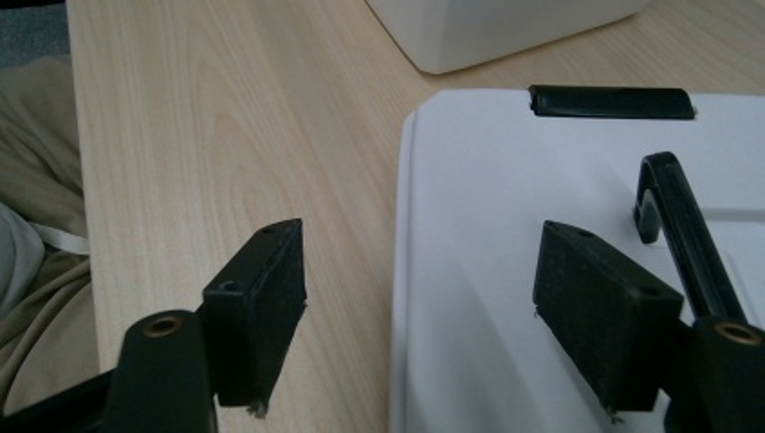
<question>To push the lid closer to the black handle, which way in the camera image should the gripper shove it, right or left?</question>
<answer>right</answer>
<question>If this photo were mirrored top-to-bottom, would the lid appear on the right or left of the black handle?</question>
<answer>left</answer>
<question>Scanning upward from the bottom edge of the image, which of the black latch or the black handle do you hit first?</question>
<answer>the black handle</answer>
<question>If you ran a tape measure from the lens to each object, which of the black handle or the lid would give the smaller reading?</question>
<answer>the black handle</answer>
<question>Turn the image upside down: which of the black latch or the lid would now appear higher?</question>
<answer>the lid</answer>
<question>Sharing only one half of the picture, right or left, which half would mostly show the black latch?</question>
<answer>right</answer>
